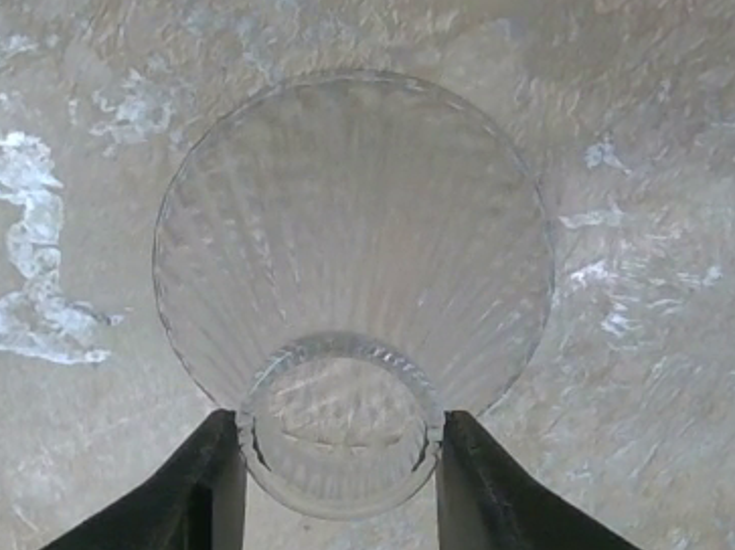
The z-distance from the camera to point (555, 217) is 20.8 cm.
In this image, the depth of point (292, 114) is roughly 20.1 cm.
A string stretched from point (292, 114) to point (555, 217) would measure 6.5 cm.
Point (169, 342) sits 21.8 cm from the camera.
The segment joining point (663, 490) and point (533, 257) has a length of 7.4 cm.
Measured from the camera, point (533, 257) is 21.1 cm away.
